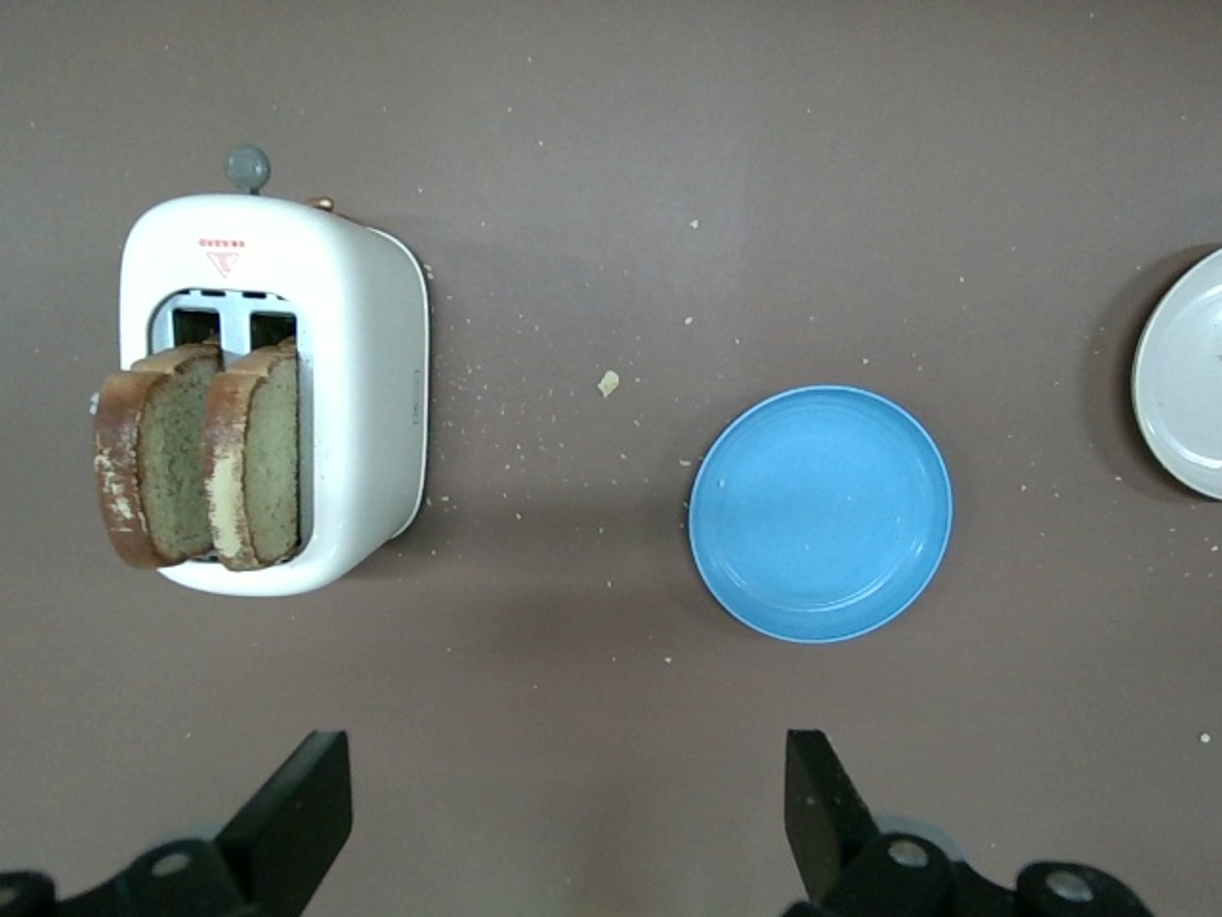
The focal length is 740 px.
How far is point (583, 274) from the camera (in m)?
0.544
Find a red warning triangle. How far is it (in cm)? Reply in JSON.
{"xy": [222, 258], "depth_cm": 38.5}
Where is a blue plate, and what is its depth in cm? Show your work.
Location: (821, 495)
Edges: (690, 513), (951, 513)
Size in the image = 951 - 690 = 261 px
Real size ≈ 19.8 cm
Depth = focal length × real size / size in the image = 740 × 19.8 / 261 = 56.1 cm
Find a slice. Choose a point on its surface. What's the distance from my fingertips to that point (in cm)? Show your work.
Where the fingertips would meet: pixel (570, 746), depth ≈ 16.4 cm
Slice: pixel (149, 405), depth ≈ 33.8 cm
Forward = object depth - fingertip depth = 33.8 - 16.4 = 17.4 cm
Right of the fingertips ≈ -20.5 cm
Down from the fingertips ≈ -9.0 cm
Distance = √(forward² + right² + down²) = √(17.4² + (-20.5)² + (-9.0)²) = 28.4 cm
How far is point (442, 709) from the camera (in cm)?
60.1
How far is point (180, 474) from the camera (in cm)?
36.7
